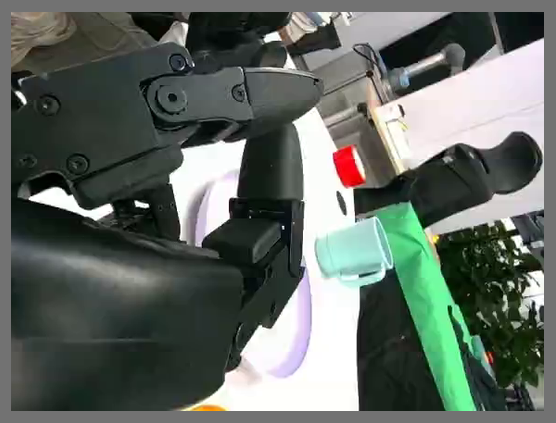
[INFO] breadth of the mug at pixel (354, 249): 11.1 centimetres
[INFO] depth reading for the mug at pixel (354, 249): 52.2 centimetres
